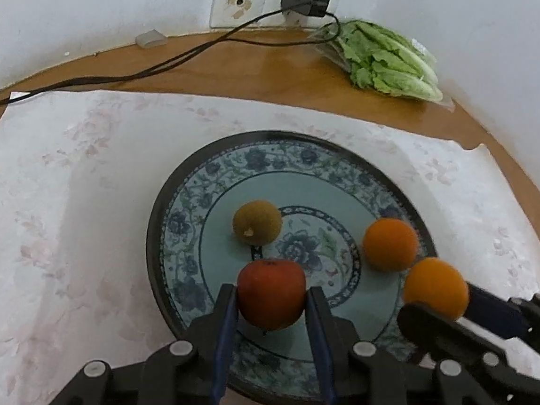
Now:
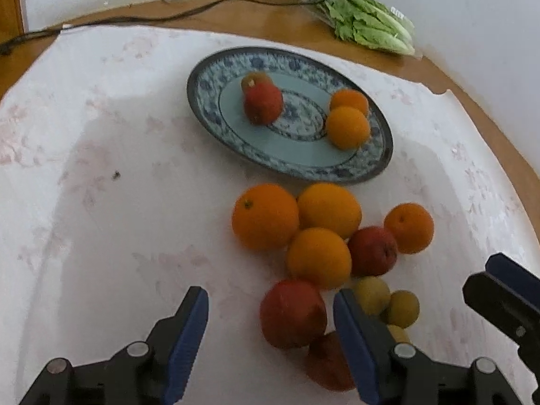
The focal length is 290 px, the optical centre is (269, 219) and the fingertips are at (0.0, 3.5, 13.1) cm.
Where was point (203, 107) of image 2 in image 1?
[174, 274]
